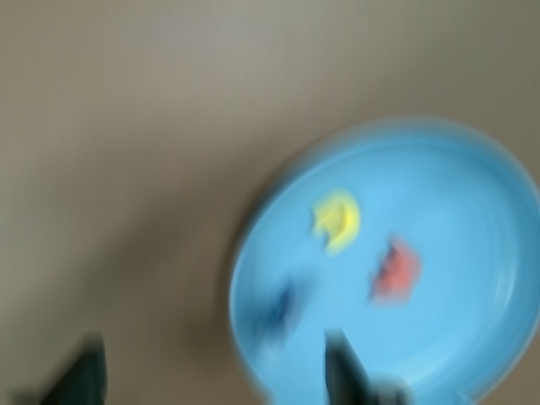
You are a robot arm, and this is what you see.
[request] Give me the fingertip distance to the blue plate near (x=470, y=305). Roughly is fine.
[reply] Roughly 18 cm
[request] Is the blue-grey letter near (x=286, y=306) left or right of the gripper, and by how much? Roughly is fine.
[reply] Right: 4 cm
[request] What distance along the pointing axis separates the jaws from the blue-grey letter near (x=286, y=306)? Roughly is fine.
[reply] Roughly 6 cm
